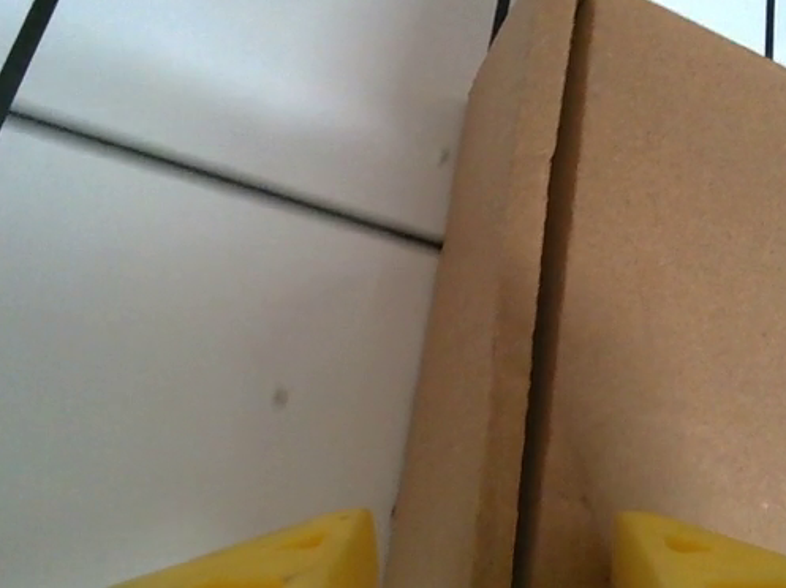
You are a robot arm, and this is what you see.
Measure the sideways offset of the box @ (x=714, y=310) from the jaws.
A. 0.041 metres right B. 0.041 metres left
A. 0.041 metres right
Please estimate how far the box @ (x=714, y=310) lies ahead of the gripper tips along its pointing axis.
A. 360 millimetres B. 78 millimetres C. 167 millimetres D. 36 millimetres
D. 36 millimetres
